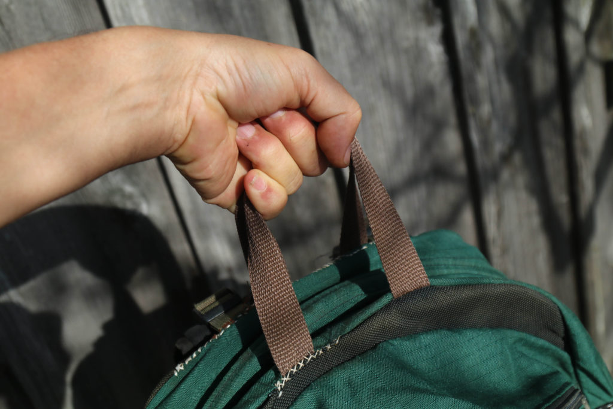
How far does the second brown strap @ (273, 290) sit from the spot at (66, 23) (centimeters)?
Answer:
23.8 cm
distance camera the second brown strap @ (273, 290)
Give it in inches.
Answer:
10.9 in
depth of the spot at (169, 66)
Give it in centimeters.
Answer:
26.0 cm
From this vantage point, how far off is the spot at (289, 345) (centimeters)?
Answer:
26.6 cm
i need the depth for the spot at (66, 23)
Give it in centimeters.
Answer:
35.3 cm
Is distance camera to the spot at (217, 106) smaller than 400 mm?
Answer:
yep
